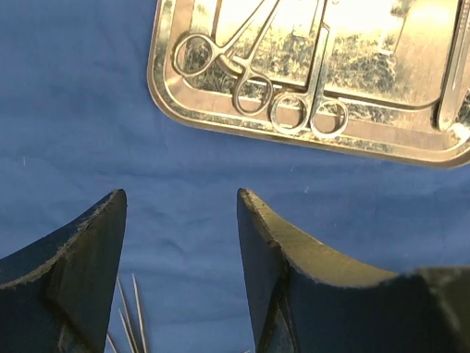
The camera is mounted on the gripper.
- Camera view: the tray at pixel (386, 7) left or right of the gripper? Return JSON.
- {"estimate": "right"}
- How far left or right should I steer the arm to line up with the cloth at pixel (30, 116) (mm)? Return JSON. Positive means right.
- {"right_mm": -105}
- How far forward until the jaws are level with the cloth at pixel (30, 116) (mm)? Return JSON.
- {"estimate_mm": 88}
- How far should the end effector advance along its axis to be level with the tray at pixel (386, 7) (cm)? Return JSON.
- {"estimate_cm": 13.2}
